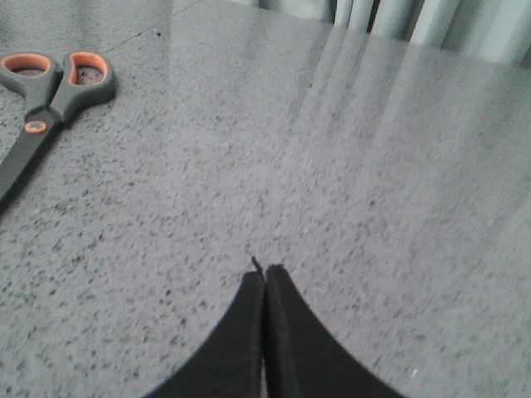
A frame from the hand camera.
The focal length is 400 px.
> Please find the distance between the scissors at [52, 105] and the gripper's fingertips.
That's about 210 millimeters.
